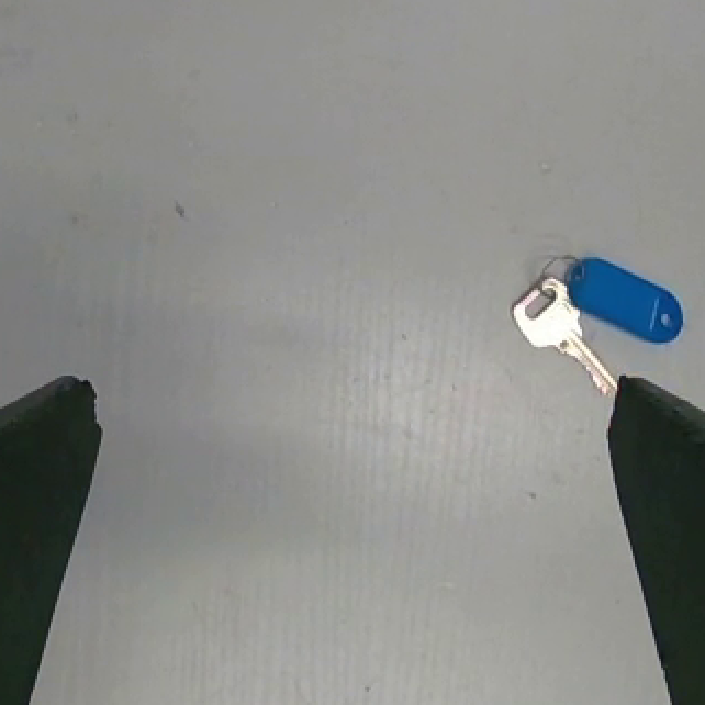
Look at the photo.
Q1. Does a 40 mm opening suffice to grasp the blue-tagged key at (x=605, y=291) across its width? Reply YES or NO.
A1. YES

Q2. Whats the length of the blue-tagged key at (x=605, y=291)
A2. I'd say 48 mm.

Q3. How far away from the viewer does the blue-tagged key at (x=605, y=291) sit?
A3. Depth: 318 mm.

